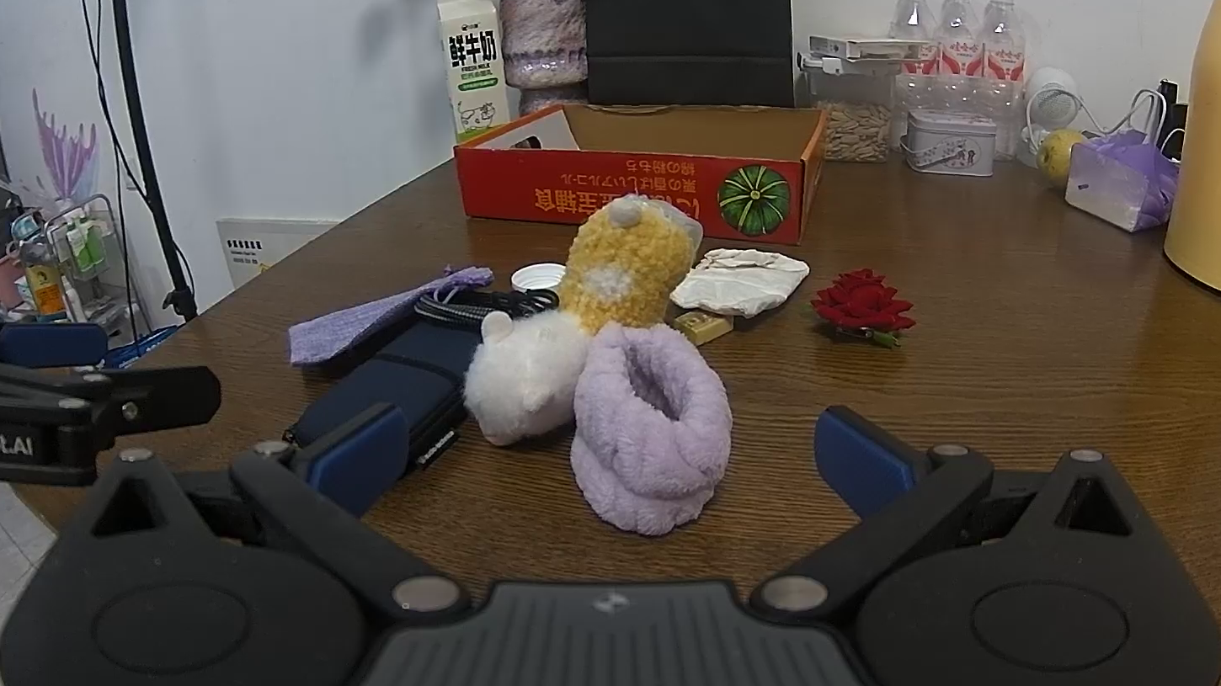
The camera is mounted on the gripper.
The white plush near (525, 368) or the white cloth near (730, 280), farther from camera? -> The white cloth
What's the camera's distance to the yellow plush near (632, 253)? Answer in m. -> 0.284 m
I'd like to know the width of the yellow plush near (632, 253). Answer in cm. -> 5.2 cm
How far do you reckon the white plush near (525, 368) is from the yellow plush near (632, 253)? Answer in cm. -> 7.1 cm
